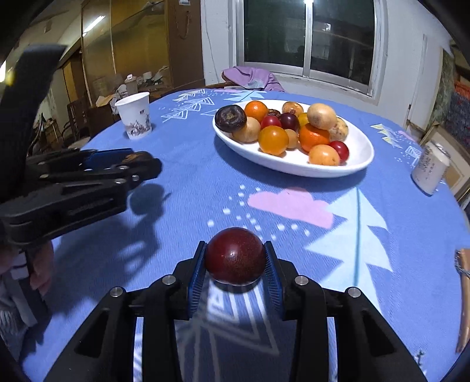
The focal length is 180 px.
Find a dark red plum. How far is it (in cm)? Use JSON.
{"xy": [235, 256], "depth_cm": 10.0}
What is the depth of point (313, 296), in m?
0.065
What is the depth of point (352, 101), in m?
0.971
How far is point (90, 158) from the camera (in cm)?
12.8
